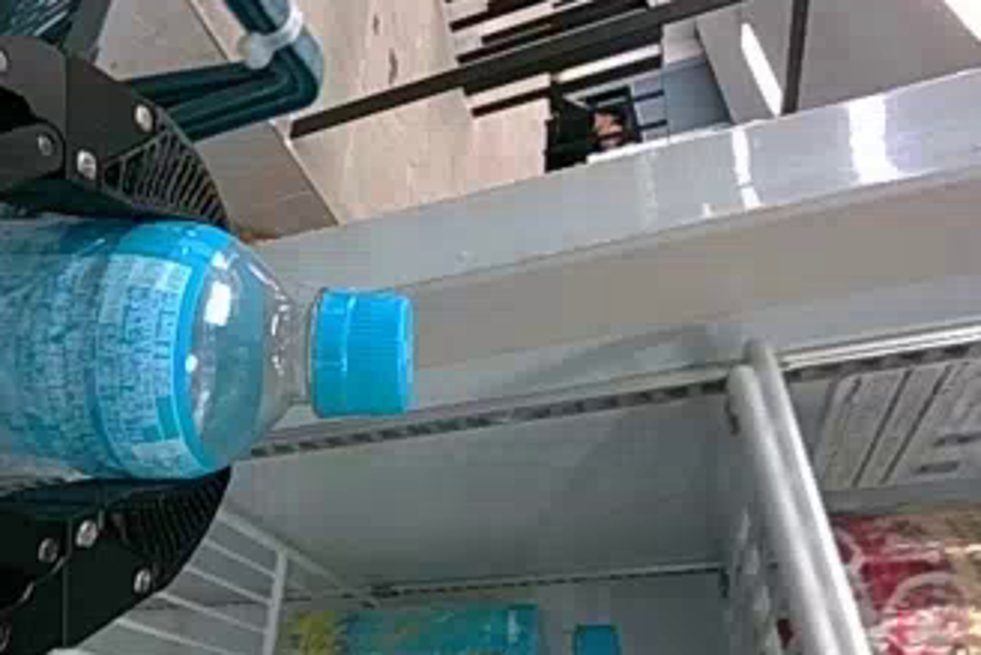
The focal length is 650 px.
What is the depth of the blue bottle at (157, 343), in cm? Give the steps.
Physical size ≈ 5.9 cm
Edge pixels: (157, 222), (157, 477)
Size in the image = 477 − 222 = 255 px
Depth = focal length × physical size / size in the image = 650 × 5.9 / 255 = 15.0 cm
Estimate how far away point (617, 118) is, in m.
4.610
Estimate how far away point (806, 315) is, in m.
0.227
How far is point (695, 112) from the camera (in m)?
4.638
